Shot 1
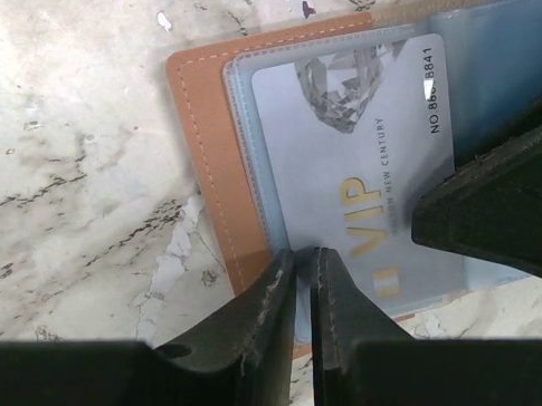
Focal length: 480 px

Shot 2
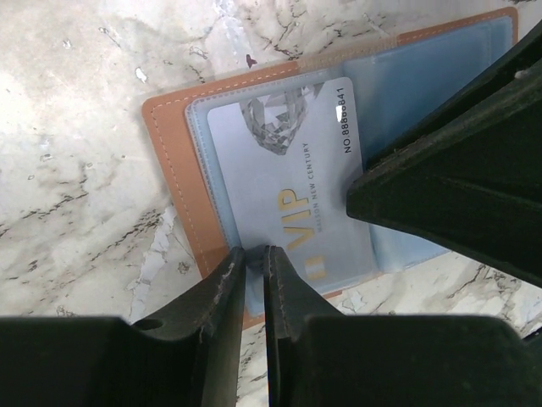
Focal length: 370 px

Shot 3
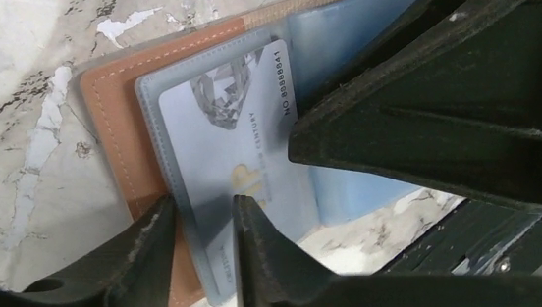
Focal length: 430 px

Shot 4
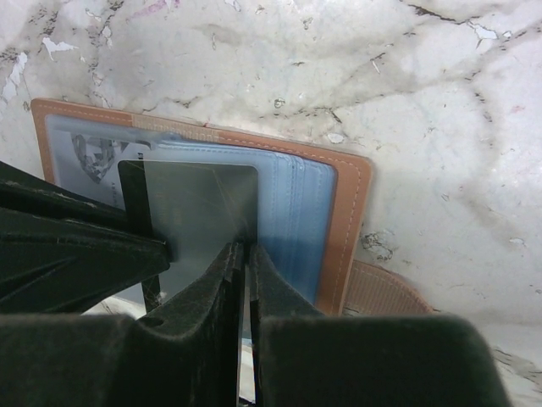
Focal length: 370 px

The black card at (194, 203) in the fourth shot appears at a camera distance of 14.8 centimeters.
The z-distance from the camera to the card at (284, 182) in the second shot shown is 14.2 centimeters.
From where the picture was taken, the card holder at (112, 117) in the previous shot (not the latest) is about 12.9 centimeters away.
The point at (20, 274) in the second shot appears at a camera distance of 13.4 centimeters.
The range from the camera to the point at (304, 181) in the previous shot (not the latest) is 18.0 centimeters.
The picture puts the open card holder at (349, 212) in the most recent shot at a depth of 13.0 centimeters.
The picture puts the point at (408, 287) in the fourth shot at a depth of 13.7 centimeters.
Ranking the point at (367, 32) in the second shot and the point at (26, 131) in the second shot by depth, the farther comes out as the point at (367, 32) in the second shot.
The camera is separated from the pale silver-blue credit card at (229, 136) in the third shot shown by 15.0 centimeters.
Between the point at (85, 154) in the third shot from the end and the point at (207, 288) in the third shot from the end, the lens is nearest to the point at (207, 288) in the third shot from the end.
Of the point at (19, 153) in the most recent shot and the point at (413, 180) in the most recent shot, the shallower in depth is the point at (413, 180) in the most recent shot.
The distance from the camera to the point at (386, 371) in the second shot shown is 3.1 centimeters.
